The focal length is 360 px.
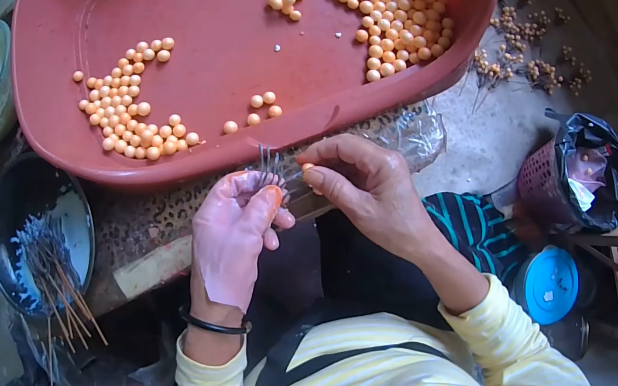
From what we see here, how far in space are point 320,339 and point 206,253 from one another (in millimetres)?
148

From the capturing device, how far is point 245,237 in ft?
0.898

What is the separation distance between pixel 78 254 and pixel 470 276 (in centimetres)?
42.4

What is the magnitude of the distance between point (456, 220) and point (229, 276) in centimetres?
56.6

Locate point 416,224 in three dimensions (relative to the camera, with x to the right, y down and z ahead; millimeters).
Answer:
(86, 23, 278)

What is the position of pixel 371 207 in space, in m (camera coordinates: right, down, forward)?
(0.049, 0.011, 0.281)

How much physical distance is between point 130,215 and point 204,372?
7.72 inches

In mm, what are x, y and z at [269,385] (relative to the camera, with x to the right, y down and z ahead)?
(-36, 187, 315)

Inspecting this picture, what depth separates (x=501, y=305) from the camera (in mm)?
297

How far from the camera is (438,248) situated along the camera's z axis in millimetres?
284

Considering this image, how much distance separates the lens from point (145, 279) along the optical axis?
14.03 inches

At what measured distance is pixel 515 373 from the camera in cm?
27.4

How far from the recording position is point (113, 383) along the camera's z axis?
64.8cm

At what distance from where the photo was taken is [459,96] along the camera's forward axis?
2.706 ft

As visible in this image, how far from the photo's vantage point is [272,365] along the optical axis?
0.323 meters

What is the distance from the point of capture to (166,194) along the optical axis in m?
0.361
